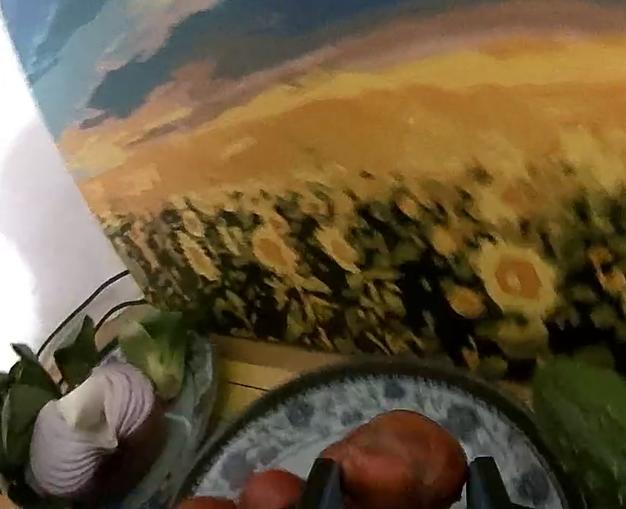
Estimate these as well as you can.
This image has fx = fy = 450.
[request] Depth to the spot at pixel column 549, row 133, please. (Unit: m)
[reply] Roughly 0.110 m.
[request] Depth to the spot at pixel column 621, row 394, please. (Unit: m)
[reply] Roughly 0.093 m.
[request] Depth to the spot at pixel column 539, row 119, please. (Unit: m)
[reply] Roughly 0.110 m.
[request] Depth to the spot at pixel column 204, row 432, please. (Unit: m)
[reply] Roughly 0.213 m.
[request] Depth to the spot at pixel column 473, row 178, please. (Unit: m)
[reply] Roughly 0.133 m.
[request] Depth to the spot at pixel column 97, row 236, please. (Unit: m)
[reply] Roughly 0.375 m.
